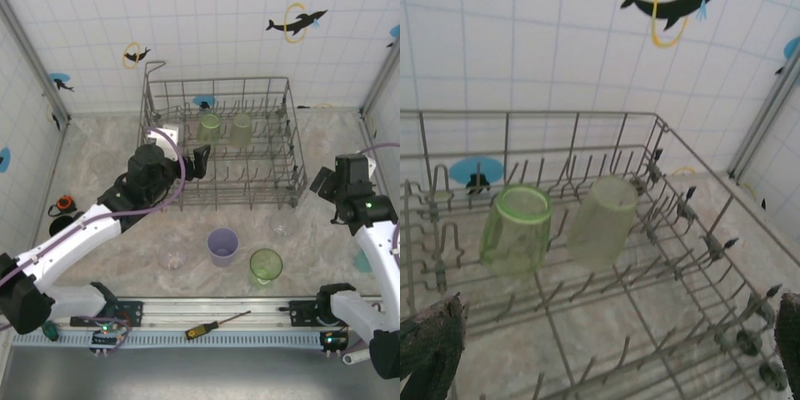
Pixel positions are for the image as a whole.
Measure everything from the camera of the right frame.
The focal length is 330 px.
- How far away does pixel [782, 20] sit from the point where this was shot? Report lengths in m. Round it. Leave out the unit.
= 0.60
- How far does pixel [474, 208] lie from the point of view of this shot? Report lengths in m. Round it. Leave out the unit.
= 0.55
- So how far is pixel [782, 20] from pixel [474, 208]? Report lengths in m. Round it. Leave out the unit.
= 0.66
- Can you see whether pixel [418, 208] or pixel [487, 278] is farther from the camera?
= pixel [418, 208]
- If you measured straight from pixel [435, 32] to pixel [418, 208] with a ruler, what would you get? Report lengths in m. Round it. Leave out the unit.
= 0.25
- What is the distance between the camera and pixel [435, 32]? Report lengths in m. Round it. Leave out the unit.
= 0.42
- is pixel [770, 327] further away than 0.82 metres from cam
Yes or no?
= no
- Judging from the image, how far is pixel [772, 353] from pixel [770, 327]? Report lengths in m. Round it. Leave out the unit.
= 0.07
